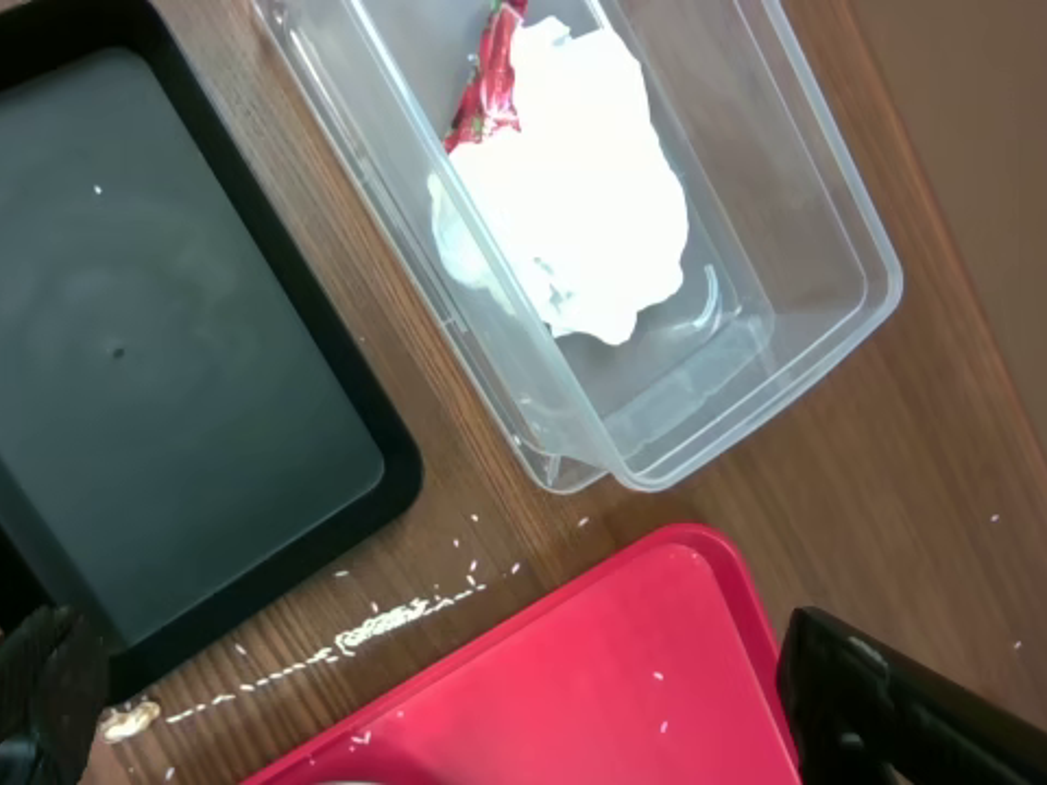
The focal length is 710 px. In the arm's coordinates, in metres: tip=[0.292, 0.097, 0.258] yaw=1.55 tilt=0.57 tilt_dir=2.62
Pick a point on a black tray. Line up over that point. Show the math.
Black tray: pixel (27, 269)
Where the gripper would land: (276, 480)
Offset right in the image ≈ -0.114 m
Offset up in the image ≈ 0.098 m
Image right, in the arm's axes = (cos(yaw), sin(yaw)) = (cos(1.55), sin(1.55)) = (0.021, 1.000)
Image up, in the arm's axes = (-sin(yaw), cos(yaw)) = (-1.000, 0.021)
Move = offset right × image right + offset up × image up = -0.114 × (0.021, 1.000) + 0.098 × (-1.000, 0.021) = (-0.100, -0.112) m
Target = tip + move = (0.292, 0.097) + (-0.100, -0.112) = (0.192, -0.015) m
Length of the move = √((-0.100)² + (-0.112)²) = 0.150 m
Lined up already (within 0.02 m)? 0.150 ≥ 0.02, so no
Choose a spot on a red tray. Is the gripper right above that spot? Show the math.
Red tray: pixel (611, 690)
Where the gripper would land: (276, 480)
Offset right in the image ≈ 0.191 m
Offset up in the image ≈ -0.122 m
Image right, in the arm's axes = (cos(yaw), sin(yaw)) = (cos(1.55), sin(1.55)) = (0.021, 1.000)
Image up, in the arm's axes = (-sin(yaw), cos(yaw)) = (-1.000, 0.021)
Move = offset right × image right + offset up × image up = 0.191 × (0.021, 1.000) + (-0.122) × (-1.000, 0.021) = (0.126, 0.188) m
Target = tip + move = (0.292, 0.097) + (0.126, 0.188) = (0.418, 0.285) m
Length of the move = √(0.126² + 0.188²) = 0.226 m
Lined up (within 0.02 m)? 0.226 ≥ 0.02, so no
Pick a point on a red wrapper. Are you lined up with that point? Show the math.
Red wrapper: pixel (487, 112)
Where the gripper would land: (276, 480)
Offset right in the image ≈ 0.099 m
Offset up in the image ≈ 0.189 m
Image right, in the arm's axes = (cos(yaw), sin(yaw)) = (cos(1.55), sin(1.55)) = (0.021, 1.000)
Image up, in the arm's axes = (-sin(yaw), cos(yaw)) = (-1.000, 0.021)
Move = offset right × image right + offset up × image up = 0.099 × (0.021, 1.000) + 0.189 × (-1.000, 0.021) = (-0.187, 0.103) m
Target = tip + move = (0.292, 0.097) + (-0.187, 0.103) = (0.105, 0.200) m
Length of the move = √((-0.187)² + 0.103²) = 0.213 m
Lined up (within 0.02 m)? 0.213 ≥ 0.02, so no
